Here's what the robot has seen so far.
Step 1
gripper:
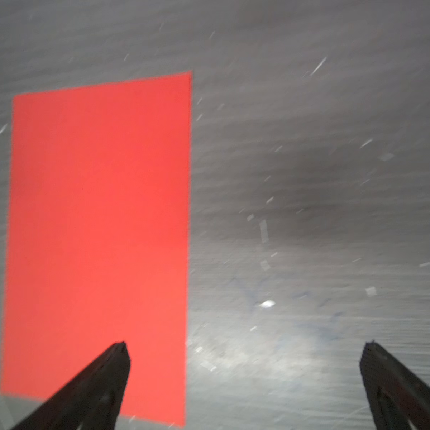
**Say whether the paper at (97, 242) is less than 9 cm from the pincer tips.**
No

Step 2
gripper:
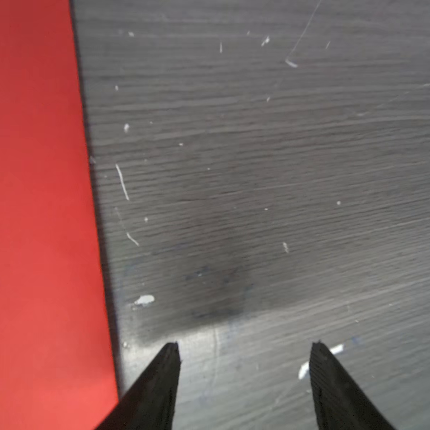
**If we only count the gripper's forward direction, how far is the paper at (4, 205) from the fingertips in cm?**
3.2

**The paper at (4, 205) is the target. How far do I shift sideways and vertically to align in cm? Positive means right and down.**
[-10.8, -4.6]

